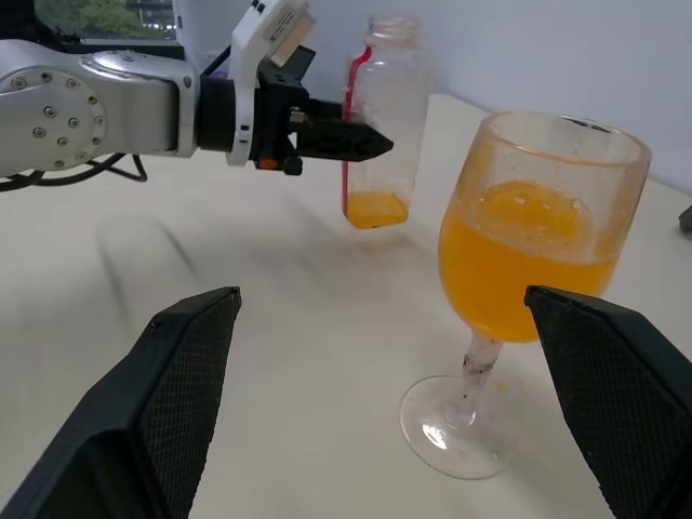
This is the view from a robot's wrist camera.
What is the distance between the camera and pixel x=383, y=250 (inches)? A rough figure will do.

16 inches, roughly.

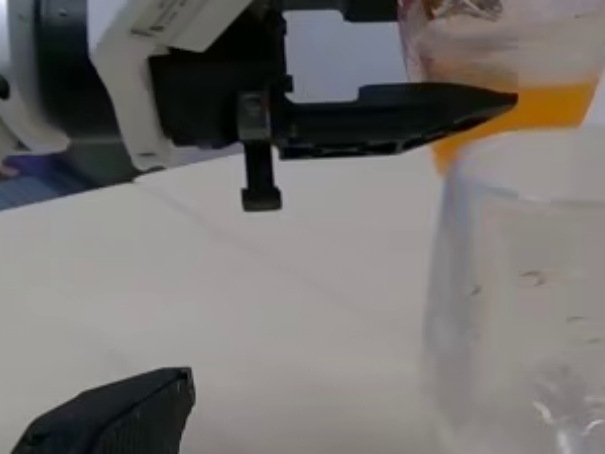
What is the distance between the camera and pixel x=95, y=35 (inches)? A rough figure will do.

8 inches, roughly.

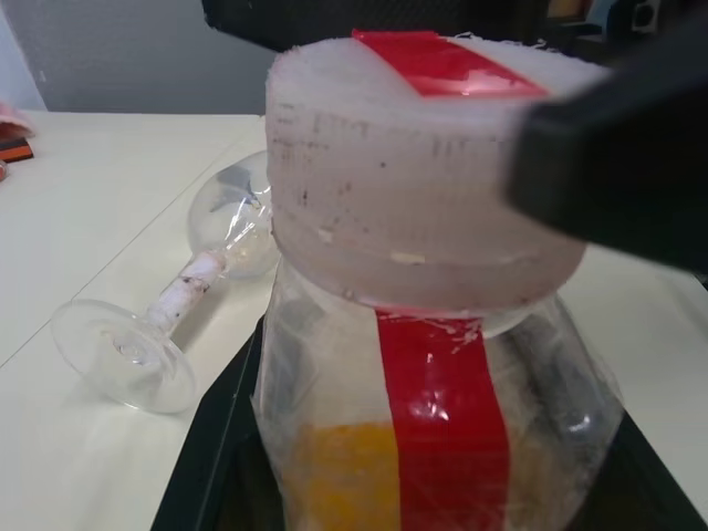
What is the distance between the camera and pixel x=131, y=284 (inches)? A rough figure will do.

12 inches, roughly.

